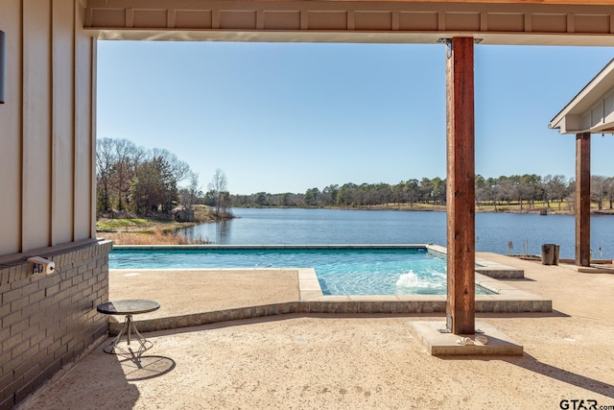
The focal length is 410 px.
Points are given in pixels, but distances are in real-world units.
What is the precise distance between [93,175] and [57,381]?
198cm

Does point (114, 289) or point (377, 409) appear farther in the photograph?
point (114, 289)

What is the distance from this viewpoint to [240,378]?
3258 millimetres

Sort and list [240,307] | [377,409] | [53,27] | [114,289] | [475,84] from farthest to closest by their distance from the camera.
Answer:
1. [114,289]
2. [240,307]
3. [475,84]
4. [53,27]
5. [377,409]

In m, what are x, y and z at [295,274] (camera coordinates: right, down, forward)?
(-0.22, 1.29, 7.61)

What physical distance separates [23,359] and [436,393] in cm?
293

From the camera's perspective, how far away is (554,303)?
5812 millimetres

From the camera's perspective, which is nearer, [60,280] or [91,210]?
[60,280]

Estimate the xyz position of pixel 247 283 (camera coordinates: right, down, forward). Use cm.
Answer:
(-97, 129, 666)

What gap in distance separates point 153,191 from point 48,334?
35.4 meters

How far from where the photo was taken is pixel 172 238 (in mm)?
17375

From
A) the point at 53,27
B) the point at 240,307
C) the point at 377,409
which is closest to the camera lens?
the point at 377,409

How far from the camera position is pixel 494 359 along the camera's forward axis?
3664 mm

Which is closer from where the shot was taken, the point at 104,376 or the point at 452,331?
the point at 104,376

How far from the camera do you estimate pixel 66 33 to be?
11.5 feet

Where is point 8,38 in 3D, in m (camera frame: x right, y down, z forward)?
(-1.98, -1.10, 2.70)

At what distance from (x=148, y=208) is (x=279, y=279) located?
31903 mm

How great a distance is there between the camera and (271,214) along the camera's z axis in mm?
57781

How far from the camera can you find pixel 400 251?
40.7ft

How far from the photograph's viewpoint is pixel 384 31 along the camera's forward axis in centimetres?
376

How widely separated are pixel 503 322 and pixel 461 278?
164 cm

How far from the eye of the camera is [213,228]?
32.3m

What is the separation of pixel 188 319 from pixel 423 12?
13.4ft
